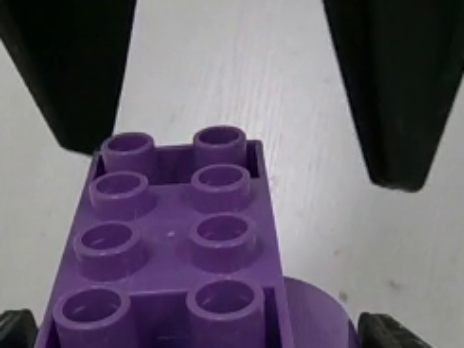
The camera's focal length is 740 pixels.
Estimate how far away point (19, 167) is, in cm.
44.8
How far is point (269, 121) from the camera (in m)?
0.433
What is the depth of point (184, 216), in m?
0.115
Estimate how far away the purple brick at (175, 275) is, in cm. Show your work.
Physical size ≈ 3.0 cm
Edge pixels: (55, 284), (280, 268)
Size in pixels = √((280 − 55)² + (284 − 268)²) = 226 px
Depth = focal length × physical size / size in pixels = 740 × 3.0 / 226 = 9.8 cm
